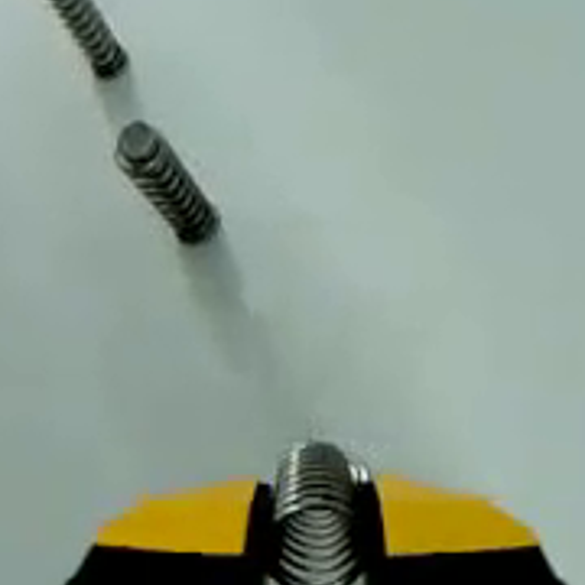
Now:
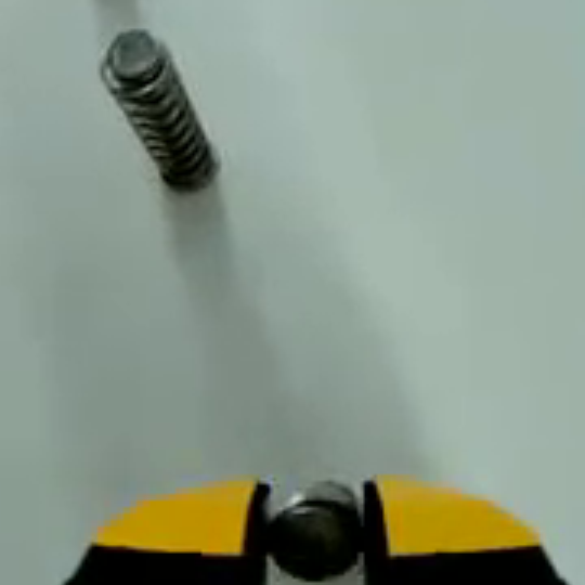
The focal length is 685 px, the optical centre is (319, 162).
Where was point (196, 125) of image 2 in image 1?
[196, 189]
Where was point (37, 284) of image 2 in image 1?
[89, 339]
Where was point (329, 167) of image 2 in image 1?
[309, 209]
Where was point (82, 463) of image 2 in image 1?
[143, 475]
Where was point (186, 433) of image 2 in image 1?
[224, 437]
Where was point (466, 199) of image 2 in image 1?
[423, 216]
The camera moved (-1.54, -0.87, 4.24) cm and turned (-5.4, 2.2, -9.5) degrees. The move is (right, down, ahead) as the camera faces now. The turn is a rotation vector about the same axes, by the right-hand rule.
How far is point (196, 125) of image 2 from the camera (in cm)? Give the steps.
Same point in image 1: (196, 189)
Lens distortion: small
Without the rotation = (196, 189) rotated by (5.4, -2.2, 9.5) degrees = (171, 102)
Shift in x = 171 - 196 = -25 px
Pixels from centre = 171 - 319 = -148 px
Depth = (focal length · move right - pixels from centre · move ahead) / shift = (685 · (-1.54) - (-148) · 4.24) / (-25) = (-1054.9 - (-627.52)) / (-25) = -427.38 / (-25) = 17.1 cm
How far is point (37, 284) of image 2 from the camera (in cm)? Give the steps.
Same point in image 1: (89, 339)
Lens distortion: too large to triangulate
Estimated depth ≈ 17.5 cm
